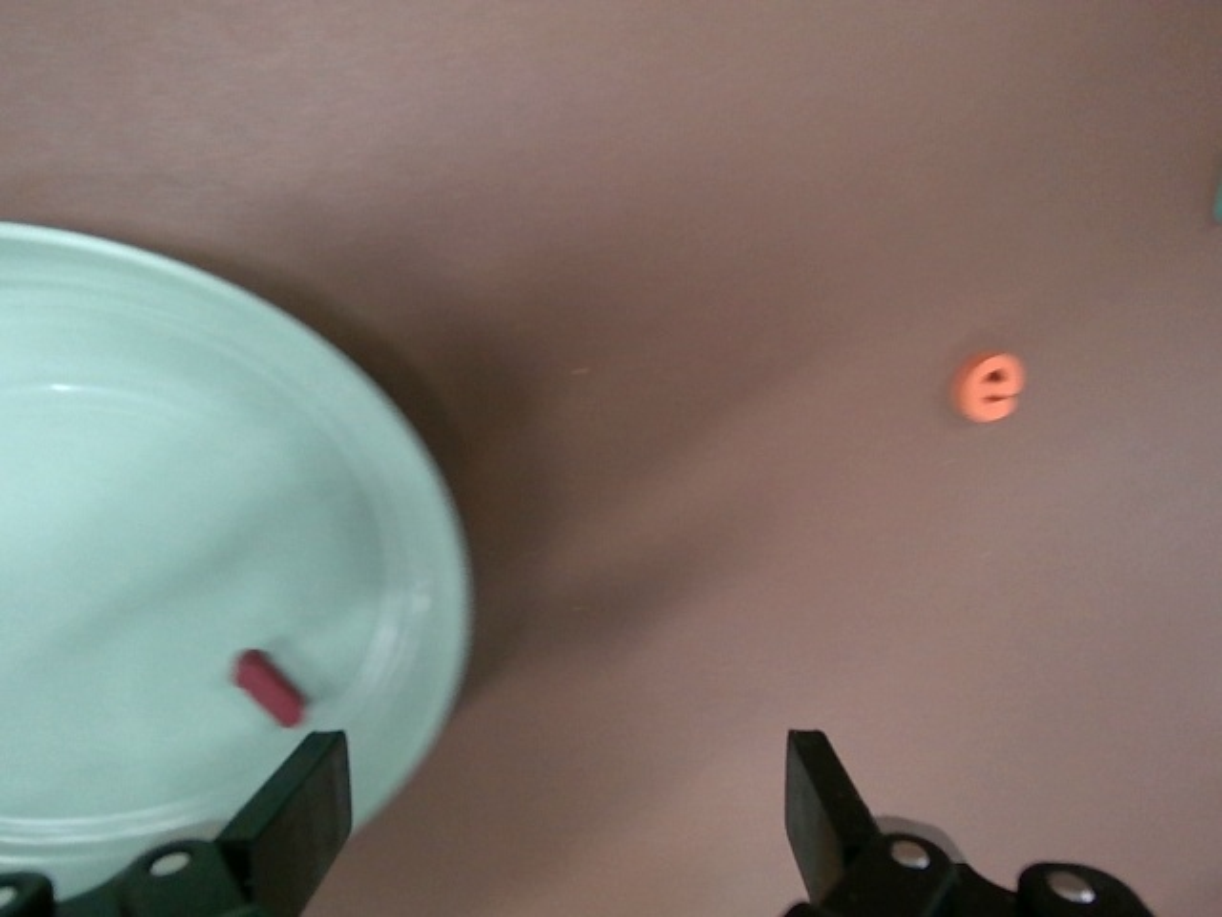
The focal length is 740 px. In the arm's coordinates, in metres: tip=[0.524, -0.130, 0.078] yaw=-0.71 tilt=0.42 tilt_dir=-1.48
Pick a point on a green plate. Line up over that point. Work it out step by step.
Green plate: pixel (218, 495)
Where the gripper would land: (503, 566)
Offset right in the image ~ -0.076 m
Offset up in the image ~ 0.039 m
Image right, in the arm's axes = (cos(yaw), sin(yaw)) = (cos(-0.71), sin(-0.71)) = (0.758, -0.652)
Image up, in the arm's axes = (-sin(yaw), cos(yaw)) = (0.652, 0.758)
Move = offset right * image right + offset up * image up = -0.076 * (0.758, -0.652) + 0.039 * (0.652, 0.758) = (-0.032, 0.079) m
Target = tip + move = (0.524, -0.130) + (-0.032, 0.079) = (0.492, -0.051) m
Distance to move = sqrt((-0.032)**2 + 0.079**2) = 0.085 m
Already lined up (within 0.02 m)? 0.085 >= 0.02, so no
